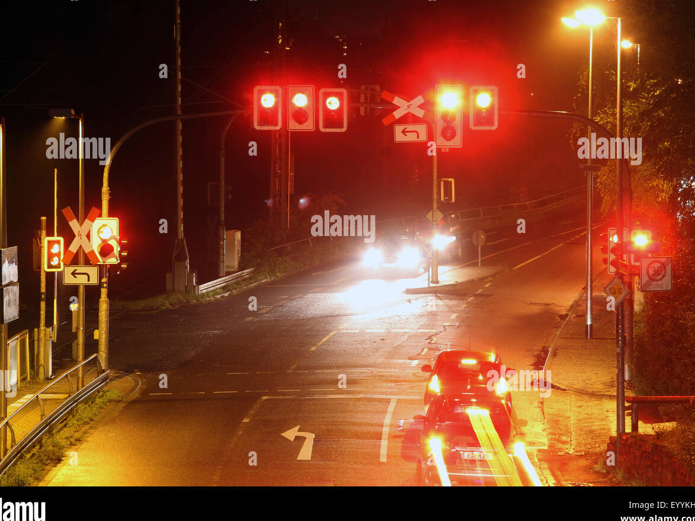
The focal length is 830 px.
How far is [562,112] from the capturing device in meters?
16.3

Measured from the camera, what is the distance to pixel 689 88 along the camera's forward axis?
1973cm

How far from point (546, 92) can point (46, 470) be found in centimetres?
6955

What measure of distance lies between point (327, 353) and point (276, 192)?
2114 centimetres

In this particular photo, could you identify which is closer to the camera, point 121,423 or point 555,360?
point 121,423

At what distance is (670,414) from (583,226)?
45.5 meters

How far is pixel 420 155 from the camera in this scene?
260 feet

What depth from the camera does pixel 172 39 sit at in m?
38.4

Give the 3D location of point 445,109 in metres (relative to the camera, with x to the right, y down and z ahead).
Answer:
(1.91, -2.95, 16.18)

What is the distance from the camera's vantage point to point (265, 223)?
1803 inches

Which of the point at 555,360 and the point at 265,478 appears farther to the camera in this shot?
the point at 555,360

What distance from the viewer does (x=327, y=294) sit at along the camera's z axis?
113 feet

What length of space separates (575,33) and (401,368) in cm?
2001

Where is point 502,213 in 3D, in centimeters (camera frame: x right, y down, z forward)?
(1274, -385, 6811)

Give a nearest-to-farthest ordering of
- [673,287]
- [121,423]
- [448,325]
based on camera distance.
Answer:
[121,423] → [673,287] → [448,325]

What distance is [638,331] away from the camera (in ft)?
77.3

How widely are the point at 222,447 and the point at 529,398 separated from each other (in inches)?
298

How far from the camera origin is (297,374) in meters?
21.1

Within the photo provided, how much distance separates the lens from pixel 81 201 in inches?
783

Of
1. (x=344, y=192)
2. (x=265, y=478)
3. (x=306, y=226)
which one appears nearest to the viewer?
(x=265, y=478)

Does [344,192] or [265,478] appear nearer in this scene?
[265,478]

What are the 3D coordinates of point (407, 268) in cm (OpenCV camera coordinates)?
(307, 41, 4268)

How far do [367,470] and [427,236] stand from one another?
30.2 metres
